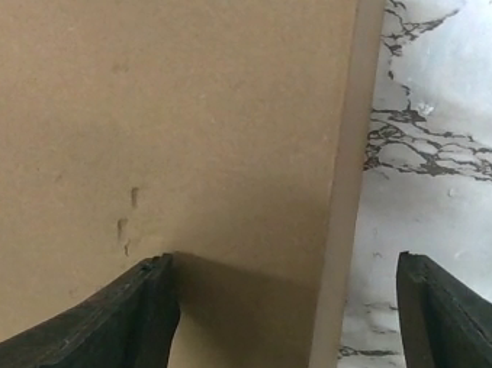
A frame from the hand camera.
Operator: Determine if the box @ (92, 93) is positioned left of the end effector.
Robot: yes
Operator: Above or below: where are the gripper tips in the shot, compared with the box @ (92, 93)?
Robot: below
